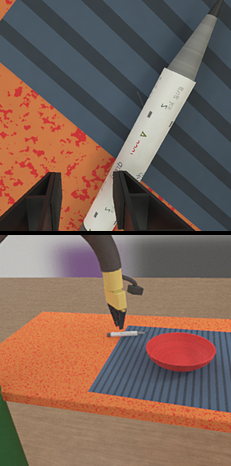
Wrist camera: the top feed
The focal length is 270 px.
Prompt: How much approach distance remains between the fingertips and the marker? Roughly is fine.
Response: 1 cm

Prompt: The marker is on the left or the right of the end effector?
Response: Right

